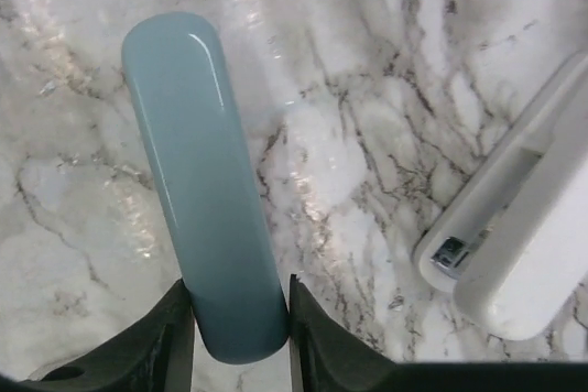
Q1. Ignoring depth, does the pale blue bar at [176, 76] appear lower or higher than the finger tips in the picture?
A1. Higher

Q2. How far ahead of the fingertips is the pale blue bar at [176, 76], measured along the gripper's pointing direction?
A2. Around 2.6 cm

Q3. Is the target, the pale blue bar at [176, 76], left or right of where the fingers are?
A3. Left

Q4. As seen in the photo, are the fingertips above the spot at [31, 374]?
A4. Yes

